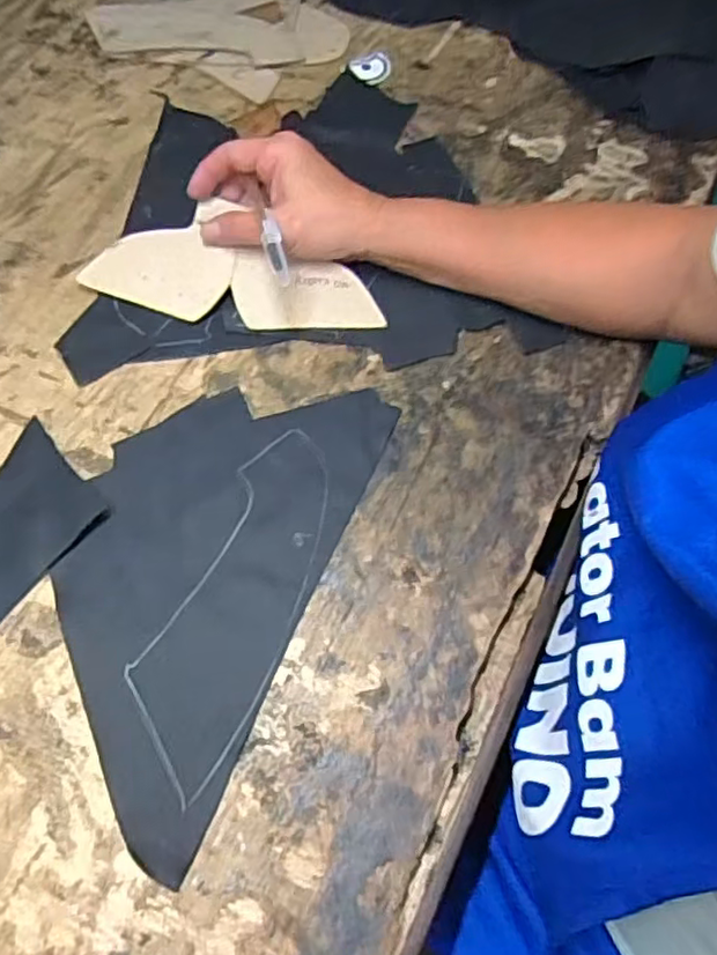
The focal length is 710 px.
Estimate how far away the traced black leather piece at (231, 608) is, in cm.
39.0
